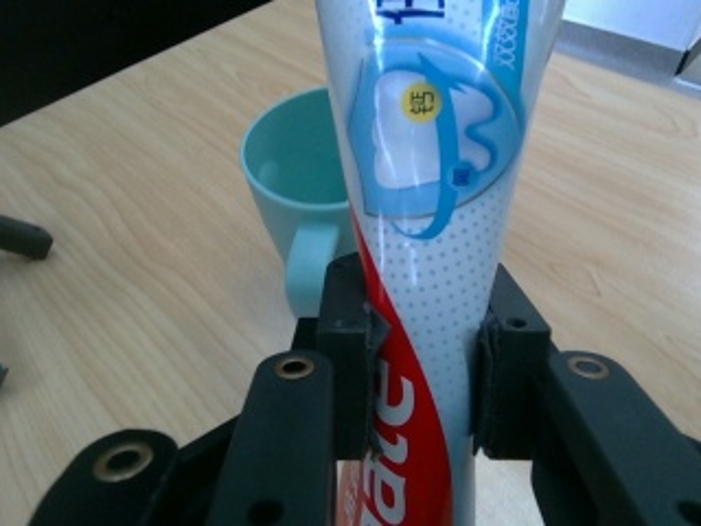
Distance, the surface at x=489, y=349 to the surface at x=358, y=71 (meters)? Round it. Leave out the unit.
0.05
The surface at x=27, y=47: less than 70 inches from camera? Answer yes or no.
Yes.
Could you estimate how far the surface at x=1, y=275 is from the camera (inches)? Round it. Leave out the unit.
13
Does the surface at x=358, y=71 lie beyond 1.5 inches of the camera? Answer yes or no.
Yes.
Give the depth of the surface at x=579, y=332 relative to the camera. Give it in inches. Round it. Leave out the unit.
10
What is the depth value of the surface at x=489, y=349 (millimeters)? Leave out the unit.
76
